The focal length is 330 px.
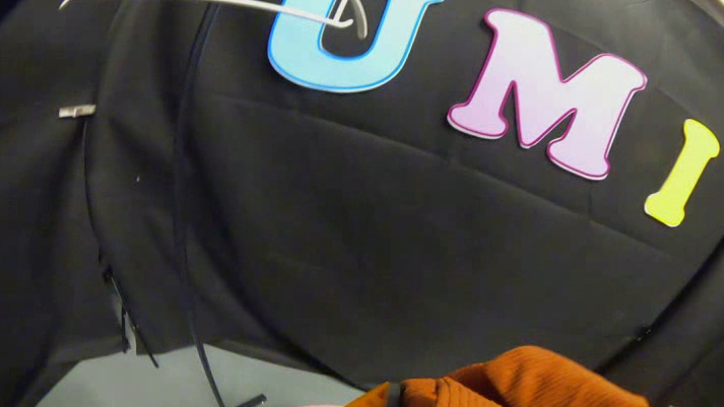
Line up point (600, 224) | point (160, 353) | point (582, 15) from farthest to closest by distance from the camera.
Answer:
1. point (160, 353)
2. point (600, 224)
3. point (582, 15)

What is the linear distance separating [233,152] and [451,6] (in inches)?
21.21

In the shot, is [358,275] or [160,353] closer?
[358,275]

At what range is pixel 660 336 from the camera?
558 mm

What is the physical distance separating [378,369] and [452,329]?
1.000 feet

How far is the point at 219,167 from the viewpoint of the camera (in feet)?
2.24

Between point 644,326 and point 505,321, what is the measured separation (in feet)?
1.39

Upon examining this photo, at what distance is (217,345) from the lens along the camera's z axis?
100.9 cm

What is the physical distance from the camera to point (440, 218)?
2.047ft

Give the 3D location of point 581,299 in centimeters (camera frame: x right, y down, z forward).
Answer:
(49.7, 24.3, 58.5)

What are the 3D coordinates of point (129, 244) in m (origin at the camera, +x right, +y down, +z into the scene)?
(-0.701, 0.111, 0.780)

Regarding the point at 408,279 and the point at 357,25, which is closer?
the point at 357,25

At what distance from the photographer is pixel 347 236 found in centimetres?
68.2

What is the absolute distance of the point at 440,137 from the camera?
22.12 inches

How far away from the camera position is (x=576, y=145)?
0.49 metres

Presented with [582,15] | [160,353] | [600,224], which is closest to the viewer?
[582,15]

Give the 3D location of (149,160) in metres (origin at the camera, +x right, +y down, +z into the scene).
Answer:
(-0.544, -0.136, 0.694)

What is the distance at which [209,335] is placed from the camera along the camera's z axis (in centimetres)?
97.2

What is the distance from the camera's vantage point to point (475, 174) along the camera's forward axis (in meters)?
0.57

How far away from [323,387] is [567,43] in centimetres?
129.6

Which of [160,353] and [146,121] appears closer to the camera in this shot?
[146,121]

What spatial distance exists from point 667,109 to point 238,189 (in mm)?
919

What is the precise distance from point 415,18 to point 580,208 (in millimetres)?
505
